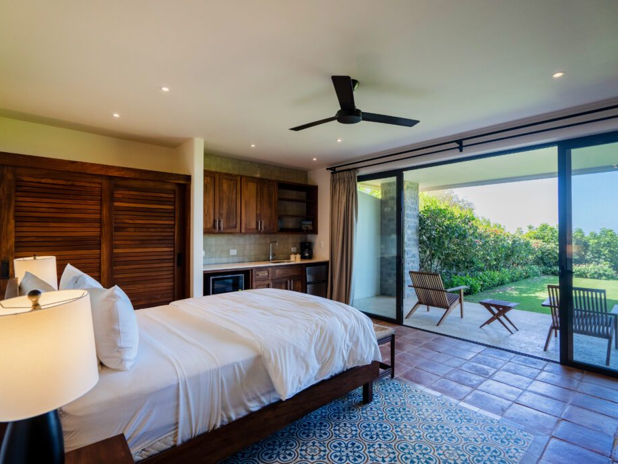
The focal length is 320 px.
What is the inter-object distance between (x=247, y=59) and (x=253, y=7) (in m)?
0.56

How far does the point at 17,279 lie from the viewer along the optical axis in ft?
7.64

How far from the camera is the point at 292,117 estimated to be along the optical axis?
3475 millimetres

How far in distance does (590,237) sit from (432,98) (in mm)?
2140

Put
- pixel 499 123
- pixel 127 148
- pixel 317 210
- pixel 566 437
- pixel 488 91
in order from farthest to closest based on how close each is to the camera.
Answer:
1. pixel 317 210
2. pixel 127 148
3. pixel 499 123
4. pixel 488 91
5. pixel 566 437

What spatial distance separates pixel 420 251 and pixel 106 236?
235 inches

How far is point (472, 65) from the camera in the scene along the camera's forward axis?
234 centimetres

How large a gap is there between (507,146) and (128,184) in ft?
14.9

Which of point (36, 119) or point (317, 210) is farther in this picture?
point (317, 210)

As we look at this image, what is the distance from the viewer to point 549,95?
2.79m

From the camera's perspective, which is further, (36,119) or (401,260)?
(401,260)

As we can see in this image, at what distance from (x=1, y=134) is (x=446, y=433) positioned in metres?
5.12

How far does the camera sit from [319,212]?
238 inches

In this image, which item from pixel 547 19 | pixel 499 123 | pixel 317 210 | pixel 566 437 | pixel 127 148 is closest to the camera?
pixel 547 19

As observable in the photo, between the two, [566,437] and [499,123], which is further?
[499,123]

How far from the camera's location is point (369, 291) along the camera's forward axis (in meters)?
5.50

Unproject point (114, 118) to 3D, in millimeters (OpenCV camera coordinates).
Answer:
(-2100, -1229, 3593)

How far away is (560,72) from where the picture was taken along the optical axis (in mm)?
2384

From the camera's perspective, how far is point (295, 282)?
534 centimetres

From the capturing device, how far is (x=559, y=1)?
1.66 metres

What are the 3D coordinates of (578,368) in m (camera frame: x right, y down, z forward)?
(2.78, 1.41, 3.19)

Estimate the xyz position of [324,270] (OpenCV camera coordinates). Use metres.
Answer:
(0.30, 0.68, 5.79)

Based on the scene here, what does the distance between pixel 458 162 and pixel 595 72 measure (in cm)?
197
